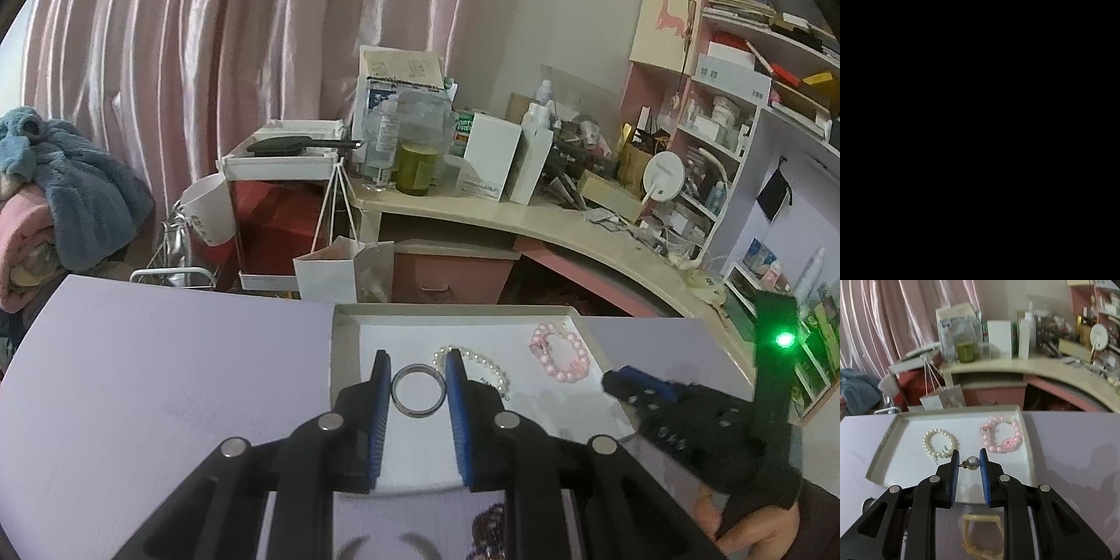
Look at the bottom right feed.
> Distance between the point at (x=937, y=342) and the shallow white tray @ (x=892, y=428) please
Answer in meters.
0.716 m
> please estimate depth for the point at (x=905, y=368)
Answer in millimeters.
494 mm
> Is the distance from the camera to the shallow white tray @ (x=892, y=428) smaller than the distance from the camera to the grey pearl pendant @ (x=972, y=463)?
no
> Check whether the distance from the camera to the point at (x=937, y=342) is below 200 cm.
yes
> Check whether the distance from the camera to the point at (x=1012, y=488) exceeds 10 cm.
no
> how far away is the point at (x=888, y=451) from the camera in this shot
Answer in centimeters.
24.0 cm
